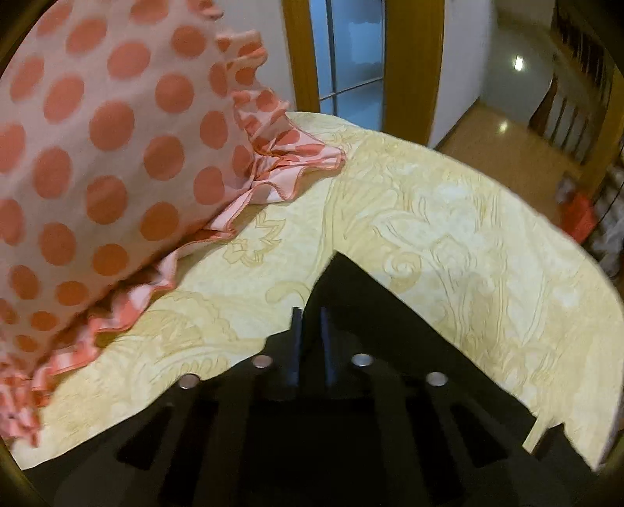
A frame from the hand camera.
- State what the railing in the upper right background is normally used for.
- Holding on to for safety on stairs
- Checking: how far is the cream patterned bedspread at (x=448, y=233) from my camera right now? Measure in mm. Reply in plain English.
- Looks like 149 millimetres.
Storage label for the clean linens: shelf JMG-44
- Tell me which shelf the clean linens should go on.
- The clean linens should go on shelf JMG-44.
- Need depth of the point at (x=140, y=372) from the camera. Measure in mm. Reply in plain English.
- 100 millimetres.
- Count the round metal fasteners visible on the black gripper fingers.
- Four
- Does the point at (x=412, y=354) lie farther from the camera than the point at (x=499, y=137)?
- nope
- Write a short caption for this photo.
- Polka-dot pillow on a cream bed
